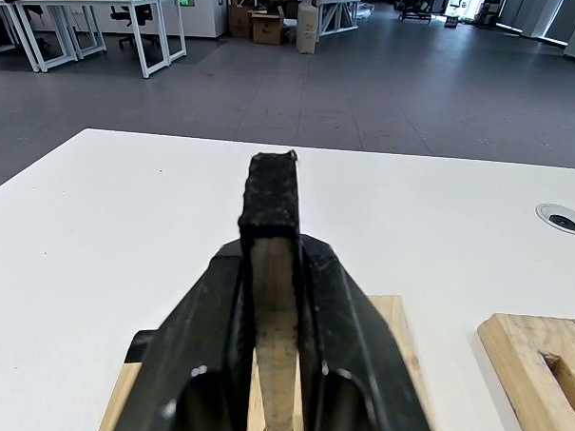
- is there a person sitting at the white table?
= no, nobody is sitting at the table.
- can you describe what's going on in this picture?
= a black gripper is reaching over a white table, holding a piece of wood with a black end upright between its jaws. more wooden pieces lie on the table, including one with a slot on the right. behind it is a big room with a dark floor, white-framed desks and some cardboard boxes.
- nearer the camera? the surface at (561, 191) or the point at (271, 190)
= point at (271, 190)
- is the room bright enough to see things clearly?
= yes, the room is well lit and the table looks bright white.
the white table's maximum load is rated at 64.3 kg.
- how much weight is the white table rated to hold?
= the white table is rated to hold 64.3 kg.
